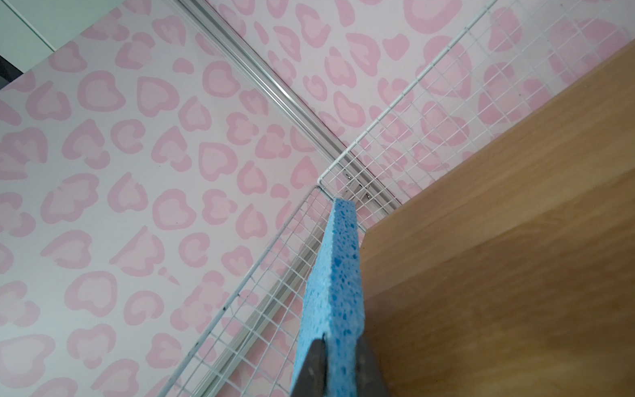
Operator: Say the depth of pixel (529, 227). I need it in mm. Digits only.
Robot: 108
Operator: how far between pixel (89, 226) and pixel (407, 285)
I need it in mm. Digits only.
Robot: 549
Operator: What's the z-distance of pixel (89, 226) from the camera? I need it in mm. Digits only.
Robot: 488
Operator: How far away does pixel (495, 366) sit from the point where this was shot? I need it in mm. Digits only.
Robot: 82
Operator: What is the depth value of pixel (528, 104)? I need it in mm. Digits only.
Robot: 276
